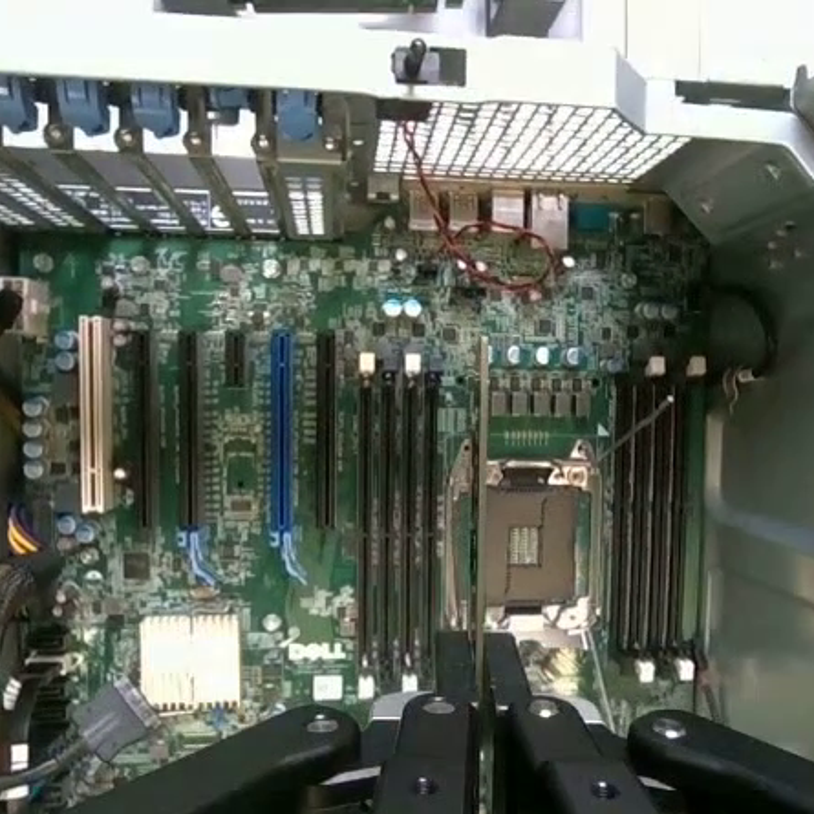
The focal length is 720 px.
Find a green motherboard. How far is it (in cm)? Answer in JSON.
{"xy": [381, 458], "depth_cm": 33.9}
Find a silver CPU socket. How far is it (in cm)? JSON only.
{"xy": [531, 540], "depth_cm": 35.3}
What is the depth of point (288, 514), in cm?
33.1
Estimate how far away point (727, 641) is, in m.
0.35
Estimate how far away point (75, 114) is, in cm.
19.6
